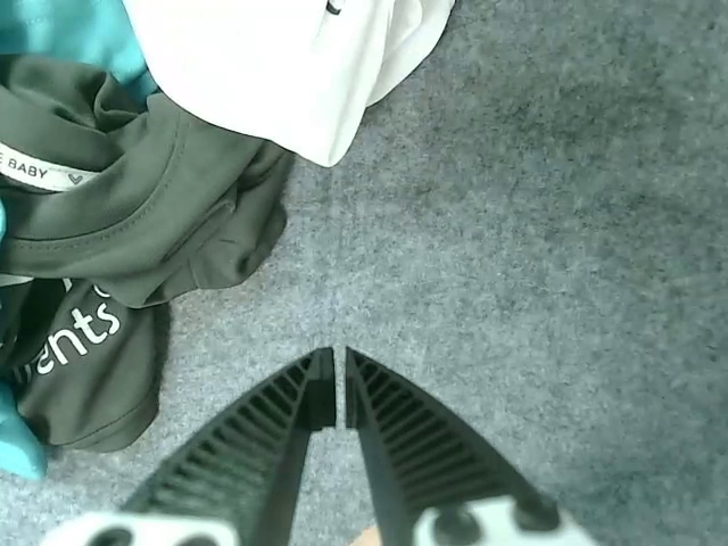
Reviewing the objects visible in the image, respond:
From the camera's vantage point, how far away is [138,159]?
0.204m

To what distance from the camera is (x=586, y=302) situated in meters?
0.232

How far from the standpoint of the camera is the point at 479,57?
21.5 centimetres

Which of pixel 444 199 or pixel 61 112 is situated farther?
pixel 444 199

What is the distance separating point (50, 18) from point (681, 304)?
0.284 m

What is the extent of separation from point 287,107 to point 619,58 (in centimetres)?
14.1

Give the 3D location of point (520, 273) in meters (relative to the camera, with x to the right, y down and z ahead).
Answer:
(0.071, 0.000, 0.232)

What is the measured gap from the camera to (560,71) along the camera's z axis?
8.42 inches

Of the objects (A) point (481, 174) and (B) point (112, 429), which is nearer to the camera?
(A) point (481, 174)

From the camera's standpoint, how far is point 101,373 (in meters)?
0.231

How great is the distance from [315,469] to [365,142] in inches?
6.36

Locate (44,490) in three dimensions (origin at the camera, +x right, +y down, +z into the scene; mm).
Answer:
(-170, 116, 275)

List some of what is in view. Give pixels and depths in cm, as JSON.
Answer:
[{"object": "dark shirt", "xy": [137, 206], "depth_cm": 20.3}]

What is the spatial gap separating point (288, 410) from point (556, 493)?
0.625ft

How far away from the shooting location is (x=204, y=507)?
0.080m

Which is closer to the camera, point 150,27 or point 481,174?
point 150,27

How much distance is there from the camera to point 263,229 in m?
0.223

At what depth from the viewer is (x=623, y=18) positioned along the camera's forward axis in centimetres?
20.8
